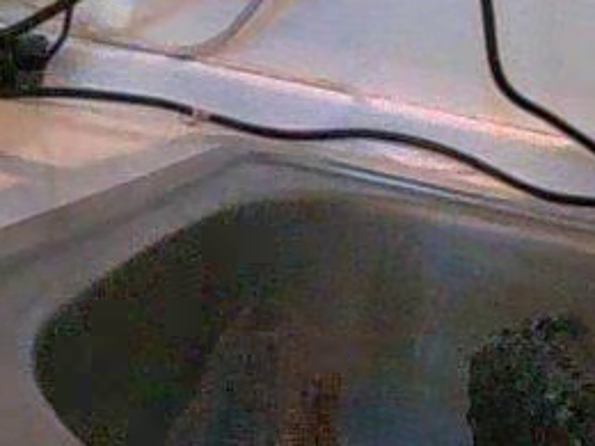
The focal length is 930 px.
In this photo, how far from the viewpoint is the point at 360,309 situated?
47.2 centimetres

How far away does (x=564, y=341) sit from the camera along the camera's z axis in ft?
0.303

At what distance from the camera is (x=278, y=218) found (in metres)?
0.444

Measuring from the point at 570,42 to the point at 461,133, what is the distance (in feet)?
0.270

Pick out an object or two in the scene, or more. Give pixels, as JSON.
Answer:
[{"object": "basin", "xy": [305, 323]}]

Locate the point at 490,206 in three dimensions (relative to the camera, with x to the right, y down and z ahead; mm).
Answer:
(103, -8, 484)

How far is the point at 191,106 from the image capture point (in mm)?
573

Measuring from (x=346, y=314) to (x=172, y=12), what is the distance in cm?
23.3

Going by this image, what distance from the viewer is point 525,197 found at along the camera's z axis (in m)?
0.536

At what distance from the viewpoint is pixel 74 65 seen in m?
0.586

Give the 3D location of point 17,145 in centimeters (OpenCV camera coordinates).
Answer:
(-13.1, -3.6, 43.7)

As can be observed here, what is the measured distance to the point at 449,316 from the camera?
47.9cm

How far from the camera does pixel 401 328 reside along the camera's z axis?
1.567 feet

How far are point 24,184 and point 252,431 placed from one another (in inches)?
12.40
